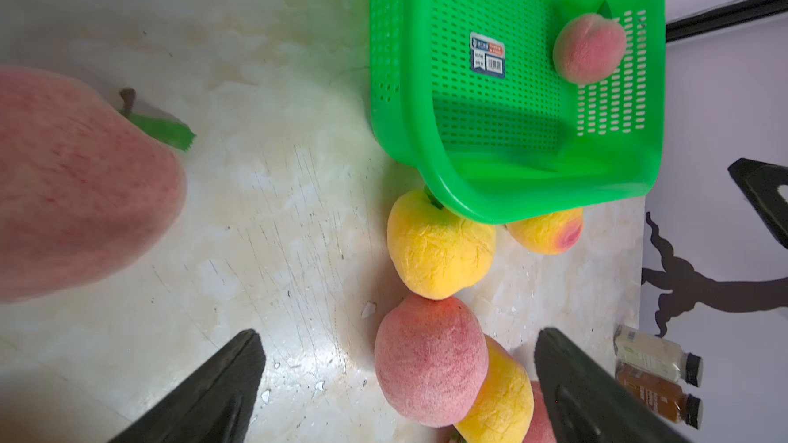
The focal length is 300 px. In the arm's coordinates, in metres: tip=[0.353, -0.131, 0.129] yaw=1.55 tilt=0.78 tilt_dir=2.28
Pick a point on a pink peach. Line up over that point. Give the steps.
Pink peach: at (59, 181)
Where the gripper would land: (287, 268)
Error right in the image ≈ -0.085 m
Error up in the image ≈ 0.050 m
Image right, in the arm's axes = (cos(yaw), sin(yaw)) = (cos(1.55), sin(1.55)) = (0.021, 1.000)
Image up, in the arm's axes = (-sin(yaw), cos(yaw)) = (-1.000, 0.021)
Move = error right × image right + error up × image up = -0.085 × (0.021, 1.000) + 0.050 × (-1.000, 0.021) = (-0.052, -0.084) m
Target = tip + move = (0.353, -0.131) + (-0.052, -0.084) = (0.301, -0.215) m
Distance to move = √((-0.052)² + (-0.084)²) = 0.099 m
Lined up before the move (within 0.02 m)? 0.099 ≥ 0.02, so no
